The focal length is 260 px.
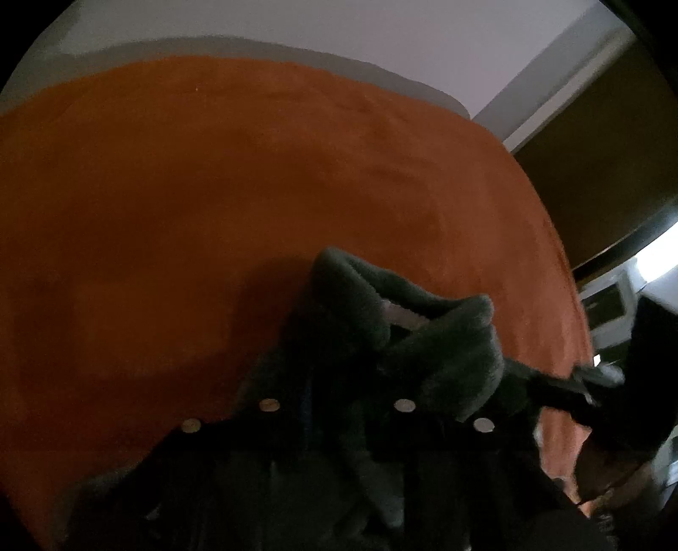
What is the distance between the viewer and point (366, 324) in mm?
137
